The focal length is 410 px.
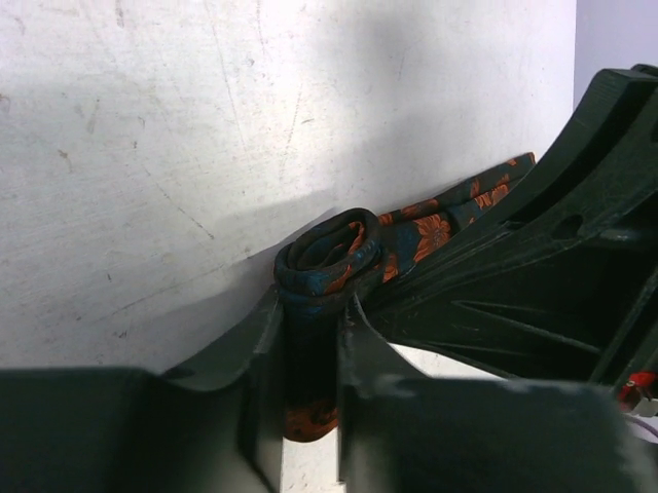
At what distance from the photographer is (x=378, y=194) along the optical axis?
20.7 centimetres

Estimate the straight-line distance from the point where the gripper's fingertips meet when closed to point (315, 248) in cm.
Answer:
1.9

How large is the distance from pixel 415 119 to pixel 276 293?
14.6 centimetres

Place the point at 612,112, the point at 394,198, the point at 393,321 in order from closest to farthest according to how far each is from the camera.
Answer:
the point at 612,112, the point at 393,321, the point at 394,198

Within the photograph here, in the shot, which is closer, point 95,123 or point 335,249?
point 95,123

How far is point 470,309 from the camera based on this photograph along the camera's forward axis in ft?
0.472

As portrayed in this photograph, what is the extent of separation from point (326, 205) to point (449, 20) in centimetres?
16.2

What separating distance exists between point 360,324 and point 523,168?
29.8 centimetres

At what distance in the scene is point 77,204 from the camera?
0.103 meters

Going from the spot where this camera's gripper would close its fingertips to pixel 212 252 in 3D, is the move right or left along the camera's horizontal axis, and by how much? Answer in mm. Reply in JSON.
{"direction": "left", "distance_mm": 33}

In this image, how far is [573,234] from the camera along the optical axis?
0.377 ft

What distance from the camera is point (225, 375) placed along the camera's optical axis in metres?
0.071

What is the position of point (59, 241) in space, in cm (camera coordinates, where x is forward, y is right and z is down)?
(10.1, -6.7, -0.2)

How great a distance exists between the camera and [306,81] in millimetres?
161

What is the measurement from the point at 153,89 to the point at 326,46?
8.2cm

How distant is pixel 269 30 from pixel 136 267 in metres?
0.095

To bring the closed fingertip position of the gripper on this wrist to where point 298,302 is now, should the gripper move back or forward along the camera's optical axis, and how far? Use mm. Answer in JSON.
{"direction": "back", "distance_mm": 23}

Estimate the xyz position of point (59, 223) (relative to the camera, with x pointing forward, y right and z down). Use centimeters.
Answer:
(10.0, -6.7, -0.7)

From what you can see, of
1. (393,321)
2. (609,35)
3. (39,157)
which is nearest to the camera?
(39,157)

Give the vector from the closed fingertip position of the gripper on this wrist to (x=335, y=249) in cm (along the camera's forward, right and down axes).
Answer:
(0.6, 0.8, -1.8)

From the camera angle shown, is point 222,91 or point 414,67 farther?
point 414,67

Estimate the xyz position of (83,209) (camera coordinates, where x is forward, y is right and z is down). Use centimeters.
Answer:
(10.4, -6.3, -1.1)

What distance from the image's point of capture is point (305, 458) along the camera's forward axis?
0.596 ft

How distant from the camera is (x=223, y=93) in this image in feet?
0.436

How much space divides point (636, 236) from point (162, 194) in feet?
0.448

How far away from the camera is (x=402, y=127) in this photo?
21.8 cm

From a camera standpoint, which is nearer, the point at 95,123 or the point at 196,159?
the point at 95,123
